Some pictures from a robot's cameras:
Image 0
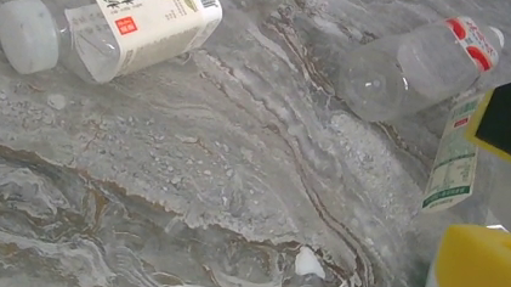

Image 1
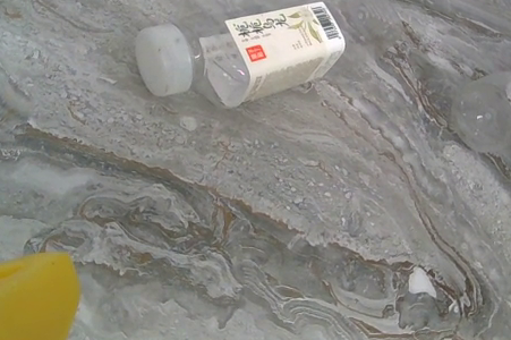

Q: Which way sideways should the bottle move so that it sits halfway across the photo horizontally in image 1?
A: Left.
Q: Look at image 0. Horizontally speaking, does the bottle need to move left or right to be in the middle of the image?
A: Left.
